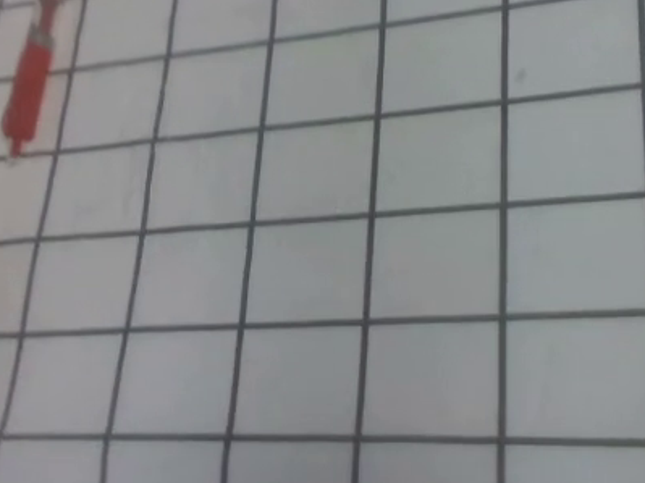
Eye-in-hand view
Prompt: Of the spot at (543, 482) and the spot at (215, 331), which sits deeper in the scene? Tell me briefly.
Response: The spot at (215, 331), by depth.

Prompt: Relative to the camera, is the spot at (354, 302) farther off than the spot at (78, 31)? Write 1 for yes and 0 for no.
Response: 0

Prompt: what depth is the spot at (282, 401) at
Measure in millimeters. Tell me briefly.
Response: About 346 mm from the camera.

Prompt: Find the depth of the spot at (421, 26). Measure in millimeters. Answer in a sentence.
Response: That's 376 mm.

